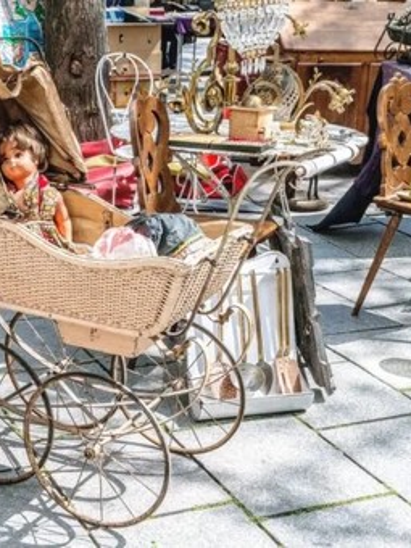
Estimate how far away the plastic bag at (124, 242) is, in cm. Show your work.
Edges: (91, 250), (155, 245)
True span ≈ 23.0 cm
Apparent span = sqrt((155 - 91)^2 + (250 - 245)^2) = 64 px
Focal length ≈ 980 px
Distance = focal length * true span / apparent span = 980 * 23.0 / 64 = 352.2 cm
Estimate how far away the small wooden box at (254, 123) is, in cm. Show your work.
Edges: (228, 122), (272, 122)
True span ≈ 22.8 cm
Apparent span = 272 - 228 = 44 px
Distance = focal length * true span / apparent span = 980 * 22.8 / 44 = 507.8 cm
